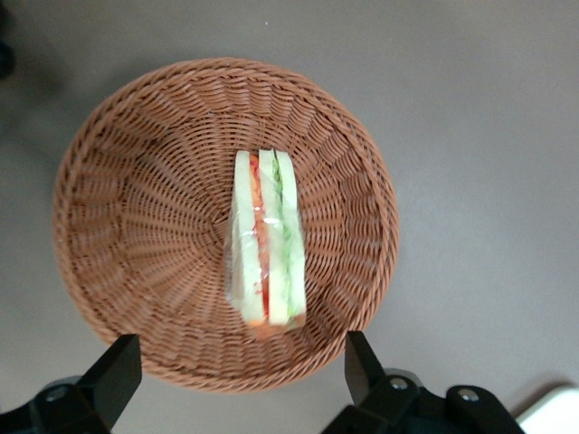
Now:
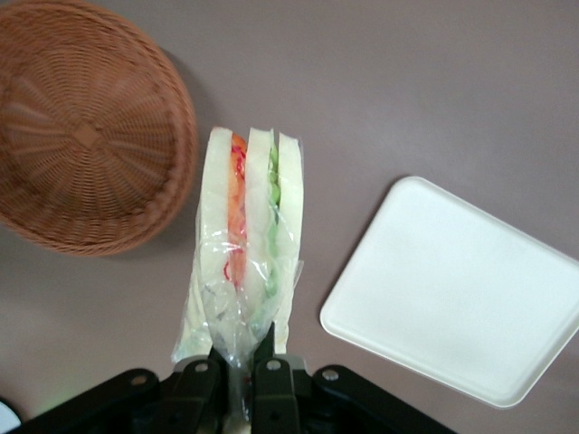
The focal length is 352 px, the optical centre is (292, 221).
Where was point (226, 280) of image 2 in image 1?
moved
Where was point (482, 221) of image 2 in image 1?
out of view
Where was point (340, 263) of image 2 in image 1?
out of view
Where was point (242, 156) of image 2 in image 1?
moved
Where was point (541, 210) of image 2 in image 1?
out of view
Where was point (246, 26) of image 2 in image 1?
[471, 168]
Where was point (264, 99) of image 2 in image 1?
[455, 253]
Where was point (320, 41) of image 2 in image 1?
[543, 213]
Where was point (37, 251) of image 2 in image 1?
[95, 337]
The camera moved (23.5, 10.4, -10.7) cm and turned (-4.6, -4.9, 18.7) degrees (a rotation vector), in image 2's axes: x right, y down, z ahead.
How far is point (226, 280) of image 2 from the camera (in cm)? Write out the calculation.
Same point in image 1: it moved, so can't triangulate
Estimated depth: about 13.0 cm
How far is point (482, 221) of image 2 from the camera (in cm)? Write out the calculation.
Same point in image 1: out of view, so can't triangulate
Estimated depth: about 50.8 cm
